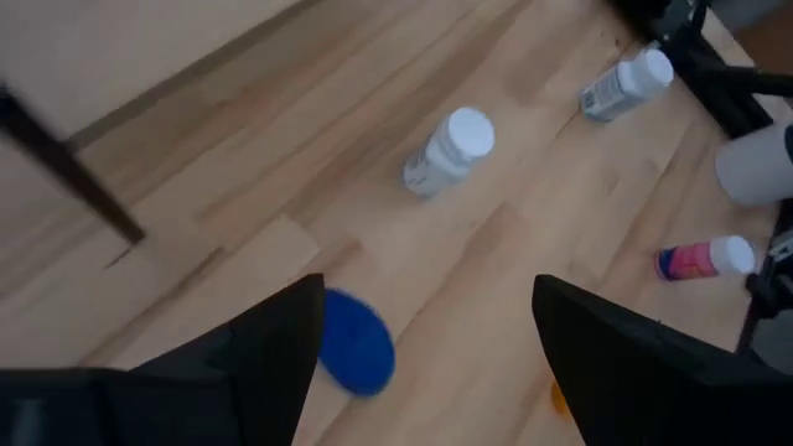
The gripper's remaining advance to be level with the pink bottle at column 722, row 255 is 10.3 in.
In the photo, the white-capped white bottle at column 439, row 165 is found to the right of the gripper.
Taken left-right from the claw, the pink bottle at column 722, row 255 is located 12.0 in to the right.
